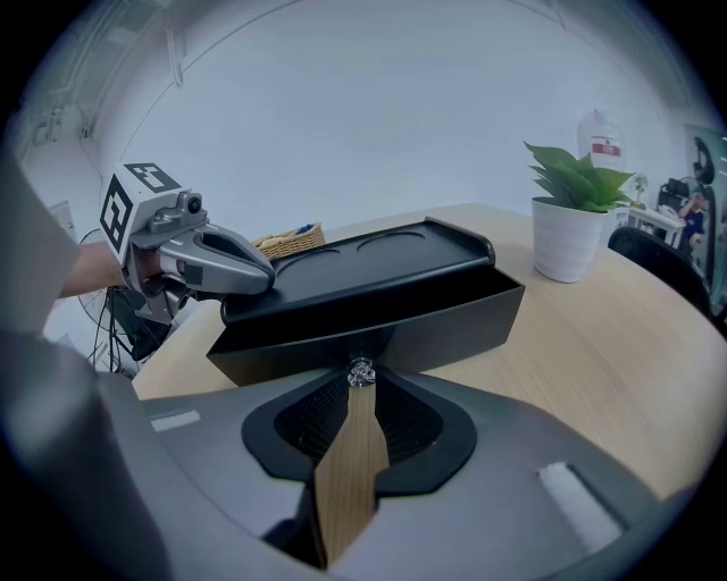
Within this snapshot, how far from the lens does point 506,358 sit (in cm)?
11.2

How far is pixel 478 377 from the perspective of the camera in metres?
0.109

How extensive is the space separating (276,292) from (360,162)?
2.464 ft

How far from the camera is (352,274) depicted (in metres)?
0.152

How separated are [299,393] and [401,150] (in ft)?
2.877

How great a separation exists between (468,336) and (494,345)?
3.1 cm

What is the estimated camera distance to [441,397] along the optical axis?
0.062 meters

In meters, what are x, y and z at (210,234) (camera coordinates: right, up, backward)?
(-0.159, 0.053, -0.138)

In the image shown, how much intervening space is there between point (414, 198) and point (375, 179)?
0.198 m

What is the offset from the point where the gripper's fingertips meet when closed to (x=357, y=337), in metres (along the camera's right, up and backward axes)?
(0.002, 0.018, -0.006)

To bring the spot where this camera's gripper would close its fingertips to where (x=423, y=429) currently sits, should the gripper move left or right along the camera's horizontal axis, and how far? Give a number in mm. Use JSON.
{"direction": "right", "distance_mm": 32}

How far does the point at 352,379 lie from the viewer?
107 mm

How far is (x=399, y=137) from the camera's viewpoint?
1.971 ft

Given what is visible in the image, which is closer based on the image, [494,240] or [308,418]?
[308,418]

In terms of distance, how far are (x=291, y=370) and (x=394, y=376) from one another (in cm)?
8.3

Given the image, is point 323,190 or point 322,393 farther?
point 323,190

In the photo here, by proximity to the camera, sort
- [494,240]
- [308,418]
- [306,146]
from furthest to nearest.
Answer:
1. [306,146]
2. [494,240]
3. [308,418]

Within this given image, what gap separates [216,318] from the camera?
291 millimetres

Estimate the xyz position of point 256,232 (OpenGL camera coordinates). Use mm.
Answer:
(-587, 292, -817)

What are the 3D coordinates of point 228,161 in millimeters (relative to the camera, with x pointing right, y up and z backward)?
(-696, 638, -624)

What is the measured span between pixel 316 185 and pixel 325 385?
839 millimetres

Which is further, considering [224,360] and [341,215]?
[341,215]

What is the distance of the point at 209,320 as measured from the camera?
11.43 inches

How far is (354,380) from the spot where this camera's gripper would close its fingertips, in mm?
12

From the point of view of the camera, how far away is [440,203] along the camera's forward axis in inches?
29.23

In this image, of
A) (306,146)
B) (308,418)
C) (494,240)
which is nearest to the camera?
(308,418)

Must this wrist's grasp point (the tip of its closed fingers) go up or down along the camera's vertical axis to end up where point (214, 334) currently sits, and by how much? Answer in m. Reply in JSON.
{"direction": "down", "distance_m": 0.034}
